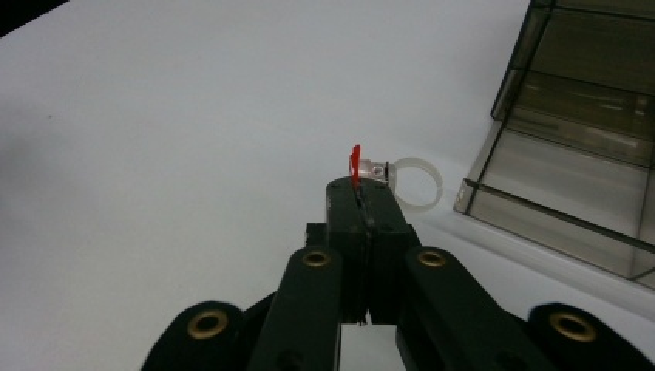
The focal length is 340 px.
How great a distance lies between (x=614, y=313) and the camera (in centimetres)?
14.2

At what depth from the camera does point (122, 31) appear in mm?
349

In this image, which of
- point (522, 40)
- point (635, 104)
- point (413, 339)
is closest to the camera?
point (413, 339)

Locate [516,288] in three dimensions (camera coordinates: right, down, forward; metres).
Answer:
(0.087, 0.047, 0.153)

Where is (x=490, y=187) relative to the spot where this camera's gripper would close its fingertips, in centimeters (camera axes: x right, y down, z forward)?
(7.2, -0.5, 5.3)

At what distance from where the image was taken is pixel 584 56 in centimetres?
15.7

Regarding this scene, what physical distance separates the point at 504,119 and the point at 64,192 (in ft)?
0.961

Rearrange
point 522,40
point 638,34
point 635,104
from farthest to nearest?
point 635,104
point 522,40
point 638,34

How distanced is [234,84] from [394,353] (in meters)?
0.224

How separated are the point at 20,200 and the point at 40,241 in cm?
4.8

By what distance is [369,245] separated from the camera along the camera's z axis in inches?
2.91

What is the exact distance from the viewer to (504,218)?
170 mm

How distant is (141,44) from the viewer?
32.9cm

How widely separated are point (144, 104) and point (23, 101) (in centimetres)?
12.6

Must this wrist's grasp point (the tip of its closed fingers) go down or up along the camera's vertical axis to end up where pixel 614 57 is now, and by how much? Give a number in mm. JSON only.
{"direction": "up", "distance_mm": 64}

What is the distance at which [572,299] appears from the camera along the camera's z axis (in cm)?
14.7

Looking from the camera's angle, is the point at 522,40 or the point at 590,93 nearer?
the point at 522,40

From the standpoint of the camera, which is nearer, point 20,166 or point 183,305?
point 183,305

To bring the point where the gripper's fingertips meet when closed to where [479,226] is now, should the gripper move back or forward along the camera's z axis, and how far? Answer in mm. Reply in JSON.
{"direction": "forward", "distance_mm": 60}

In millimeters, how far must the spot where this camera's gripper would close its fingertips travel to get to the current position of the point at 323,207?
81

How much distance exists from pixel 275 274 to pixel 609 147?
19.7 centimetres

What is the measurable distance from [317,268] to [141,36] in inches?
14.56

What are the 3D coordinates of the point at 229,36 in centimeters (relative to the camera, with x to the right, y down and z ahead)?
(-9.2, -14.0, 31.5)

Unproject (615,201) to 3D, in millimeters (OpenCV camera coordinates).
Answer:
(146, 8, 169)

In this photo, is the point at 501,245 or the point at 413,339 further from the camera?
the point at 501,245

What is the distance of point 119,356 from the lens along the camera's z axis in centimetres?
16.0

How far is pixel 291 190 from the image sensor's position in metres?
0.202
